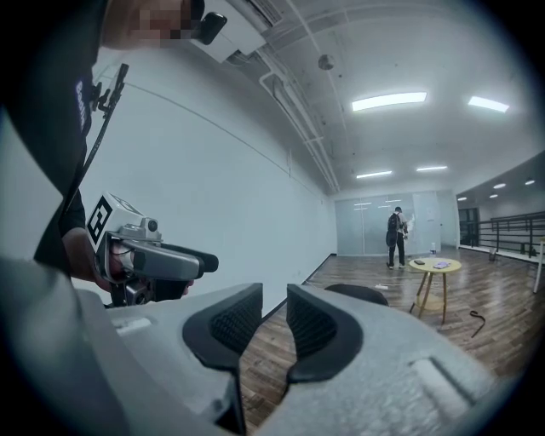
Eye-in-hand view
What's the z-distance of the spot at (248,203) from the camera, in feet? Number only.

4.3

Which is closer: the spot at (220,183), the backrest at (358,294)?

backrest at (358,294)

What's the distance from my viewpoint to the spot at (373,165), in feet? Number only.

12.8

Which of these is closer to the viewer: the spot at (269,210) or the spot at (285,181)?

spot at (269,210)

How far apart are the backrest at (358,294) and the spot at (285,181) in real space, point to point, in feet? Number only.

5.8

Estimate depth: the spot at (261,335). [feet] Number only.

3.4

What distance is there between the spot at (220,183) and the spot at (373,165), in feet? Number only.

17.5

6 feet: is the spot at (239,258) farther than that from the camera? (Y/N)

N

